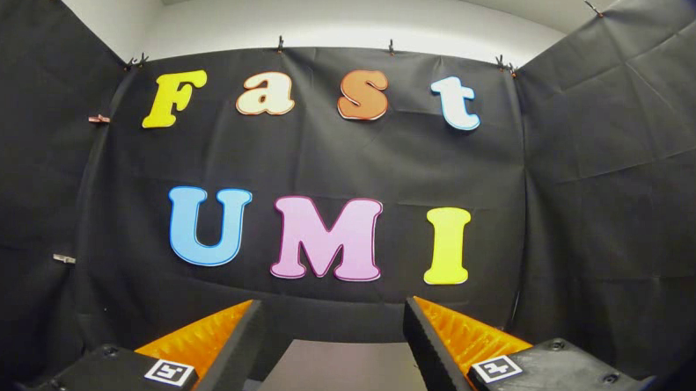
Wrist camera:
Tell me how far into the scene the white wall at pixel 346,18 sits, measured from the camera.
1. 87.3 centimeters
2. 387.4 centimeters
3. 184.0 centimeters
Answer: 3
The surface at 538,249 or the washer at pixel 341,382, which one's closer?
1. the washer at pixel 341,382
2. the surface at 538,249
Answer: 1
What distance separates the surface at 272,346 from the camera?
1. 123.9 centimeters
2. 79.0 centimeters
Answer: 2
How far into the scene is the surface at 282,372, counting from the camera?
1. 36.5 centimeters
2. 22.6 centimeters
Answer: 1
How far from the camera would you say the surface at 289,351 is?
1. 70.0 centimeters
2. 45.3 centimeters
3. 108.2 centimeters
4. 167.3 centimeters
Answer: 2
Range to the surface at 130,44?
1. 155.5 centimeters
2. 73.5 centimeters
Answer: 1
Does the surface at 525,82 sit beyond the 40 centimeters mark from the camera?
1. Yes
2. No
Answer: 1
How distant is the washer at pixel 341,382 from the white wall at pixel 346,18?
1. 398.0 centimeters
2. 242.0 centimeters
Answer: 2
